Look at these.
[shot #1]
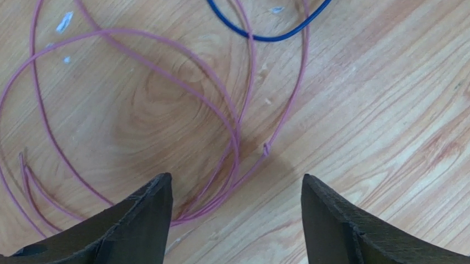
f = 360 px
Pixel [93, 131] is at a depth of 14 cm.
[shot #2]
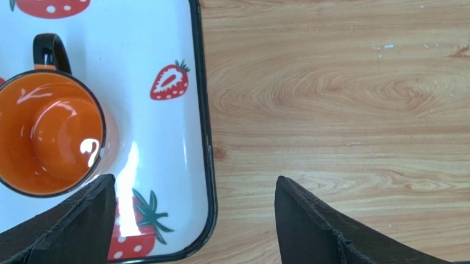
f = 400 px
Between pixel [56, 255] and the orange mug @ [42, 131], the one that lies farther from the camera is the orange mug @ [42, 131].
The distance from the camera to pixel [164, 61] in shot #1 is 14 cm.
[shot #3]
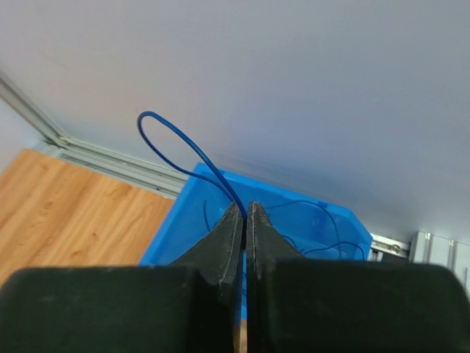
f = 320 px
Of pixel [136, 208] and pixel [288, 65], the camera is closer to pixel [288, 65].
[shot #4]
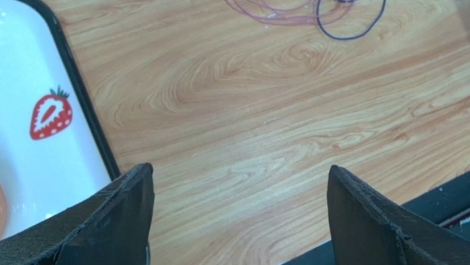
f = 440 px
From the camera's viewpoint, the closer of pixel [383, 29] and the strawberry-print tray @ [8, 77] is the strawberry-print tray @ [8, 77].
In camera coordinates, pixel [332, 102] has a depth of 41 cm.
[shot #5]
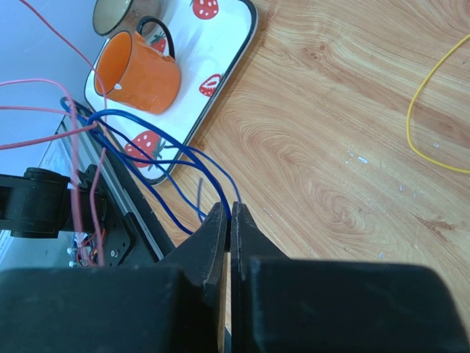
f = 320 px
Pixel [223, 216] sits 13 cm from the camera.
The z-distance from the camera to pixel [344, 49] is 30 cm.
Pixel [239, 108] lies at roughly 37 cm from the camera.
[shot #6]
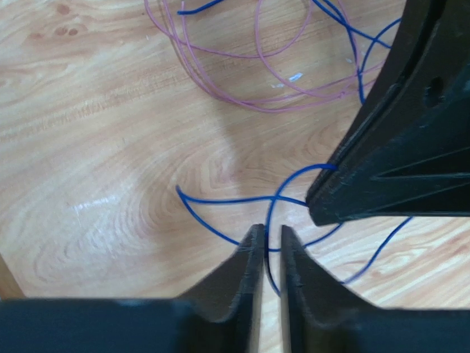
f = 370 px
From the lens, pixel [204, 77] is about 21 cm away.
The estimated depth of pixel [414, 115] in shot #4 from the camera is 43 cm.
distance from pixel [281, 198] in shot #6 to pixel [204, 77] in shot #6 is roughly 8 cm
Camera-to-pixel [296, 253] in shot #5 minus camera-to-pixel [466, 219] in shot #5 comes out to 7 cm.
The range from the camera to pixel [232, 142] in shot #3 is 44 cm.
